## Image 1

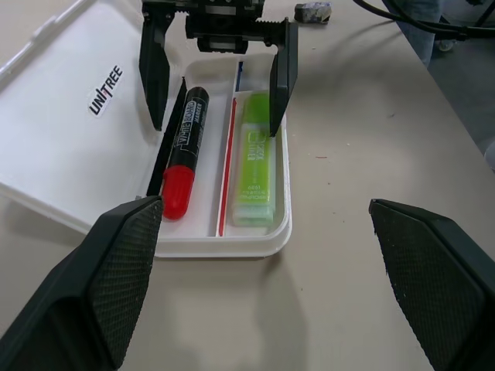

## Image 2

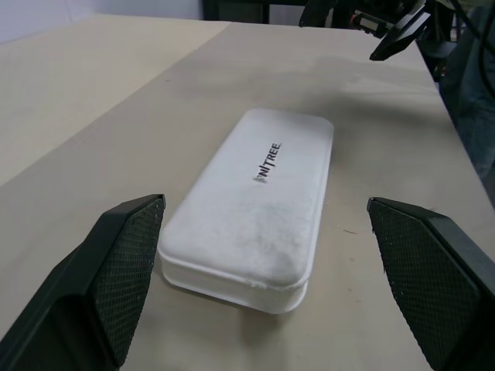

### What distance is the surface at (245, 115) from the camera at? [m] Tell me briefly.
0.280 meters, roughly.

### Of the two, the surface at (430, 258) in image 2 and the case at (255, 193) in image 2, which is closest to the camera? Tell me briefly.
The surface at (430, 258) in image 2, it seems.

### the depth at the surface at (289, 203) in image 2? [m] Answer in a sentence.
The surface at (289, 203) in image 2 sits about 0.187 meters away.

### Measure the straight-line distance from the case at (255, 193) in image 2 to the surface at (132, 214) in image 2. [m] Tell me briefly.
Roughly 0.121 meters.

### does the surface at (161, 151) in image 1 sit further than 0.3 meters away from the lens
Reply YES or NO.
NO

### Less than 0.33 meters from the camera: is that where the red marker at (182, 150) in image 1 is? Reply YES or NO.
YES

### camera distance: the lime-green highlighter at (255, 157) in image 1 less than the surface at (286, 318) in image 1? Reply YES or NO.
NO

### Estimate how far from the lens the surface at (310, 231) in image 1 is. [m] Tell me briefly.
Close to 0.170 meters.

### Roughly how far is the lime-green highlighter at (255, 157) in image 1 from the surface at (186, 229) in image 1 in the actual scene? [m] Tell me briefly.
~0.060 meters

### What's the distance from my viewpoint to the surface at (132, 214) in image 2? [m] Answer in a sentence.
It's 0.078 meters away.

